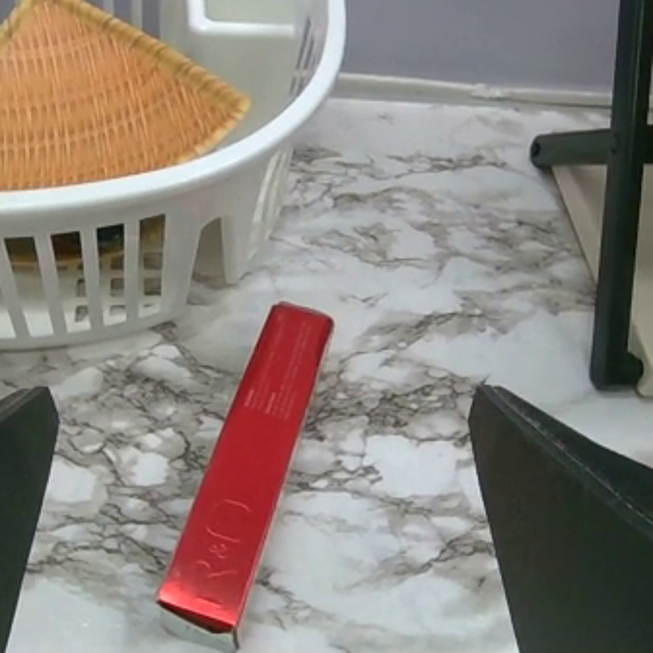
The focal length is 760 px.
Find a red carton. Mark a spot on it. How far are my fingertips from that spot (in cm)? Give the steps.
Where the fingertips would meet: at (256, 404), depth ≈ 14.9 cm
Red carton: at (203, 595), depth ≈ 35.7 cm
Forward = object depth - fingertip depth = 35.7 - 14.9 = 20.8 cm
Right of the fingertips ≈ -3.4 cm
Down from the fingertips ≈ 11.6 cm
Distance = √(forward² + right² + down²) = √(20.8² + (-3.4)² + 11.6²) = 24.1 cm
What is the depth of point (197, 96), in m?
0.49
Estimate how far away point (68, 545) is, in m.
0.41
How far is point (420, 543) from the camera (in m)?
0.43
